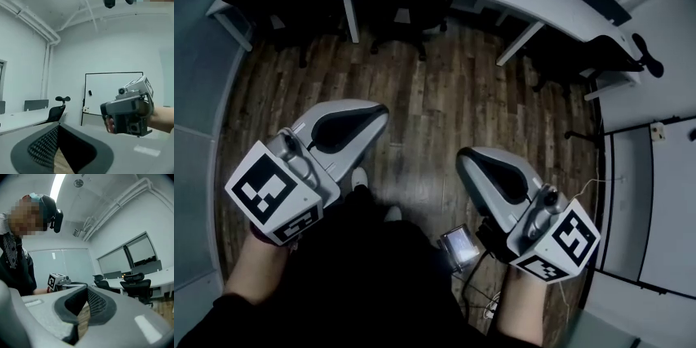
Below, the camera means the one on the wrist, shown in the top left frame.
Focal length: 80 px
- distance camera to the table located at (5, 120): 0.81 meters.
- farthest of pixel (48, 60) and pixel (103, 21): Pixel (48, 60).
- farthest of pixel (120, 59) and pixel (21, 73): Pixel (120, 59).
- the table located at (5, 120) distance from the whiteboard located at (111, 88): 2.03 meters.
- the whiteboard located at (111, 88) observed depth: 1.86 meters.
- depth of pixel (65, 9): 1.83 meters.
